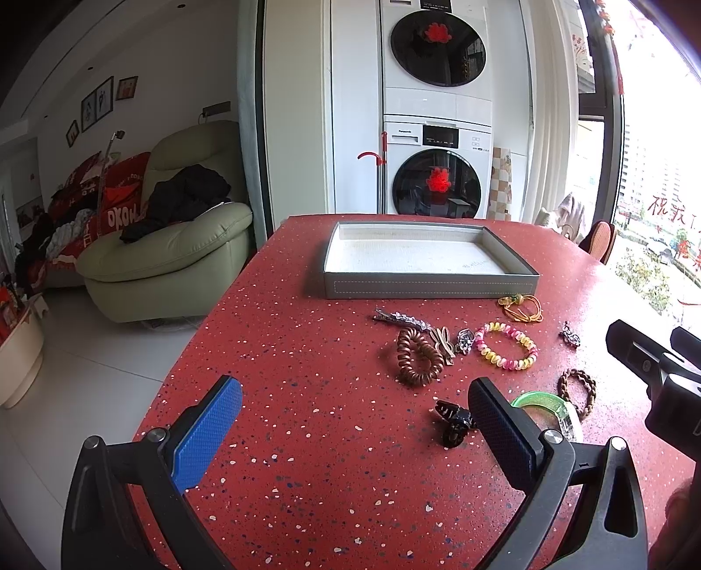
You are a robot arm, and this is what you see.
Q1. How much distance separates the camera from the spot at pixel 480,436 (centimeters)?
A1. Roughly 16.8 centimeters

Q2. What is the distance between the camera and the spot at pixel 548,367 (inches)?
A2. Roughly 8.5 inches

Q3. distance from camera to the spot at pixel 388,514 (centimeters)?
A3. Roughly 12.6 centimeters

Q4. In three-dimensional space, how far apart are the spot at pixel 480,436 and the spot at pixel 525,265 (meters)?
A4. Roughly 0.277 meters

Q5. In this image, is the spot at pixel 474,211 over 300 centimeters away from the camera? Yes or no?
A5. No

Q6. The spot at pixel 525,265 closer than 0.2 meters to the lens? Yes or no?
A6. No

